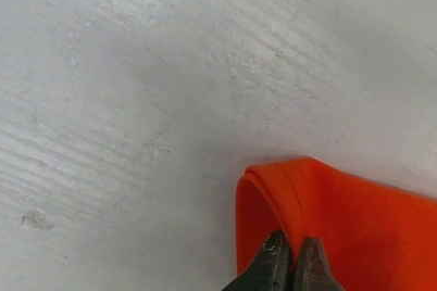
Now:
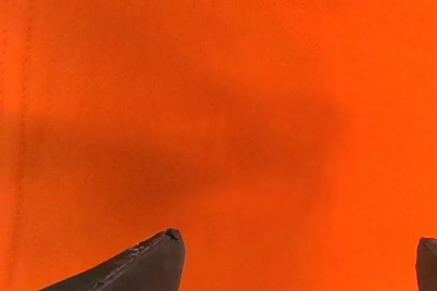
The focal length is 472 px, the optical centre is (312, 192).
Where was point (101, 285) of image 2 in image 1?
on the gripper
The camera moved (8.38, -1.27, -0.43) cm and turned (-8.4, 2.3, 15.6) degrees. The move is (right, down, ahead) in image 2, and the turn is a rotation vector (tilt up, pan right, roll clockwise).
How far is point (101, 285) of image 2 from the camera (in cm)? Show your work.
Same point in image 1: it moves with the camera, so can't triangulate
Depth by eye ≈ 9.8 cm
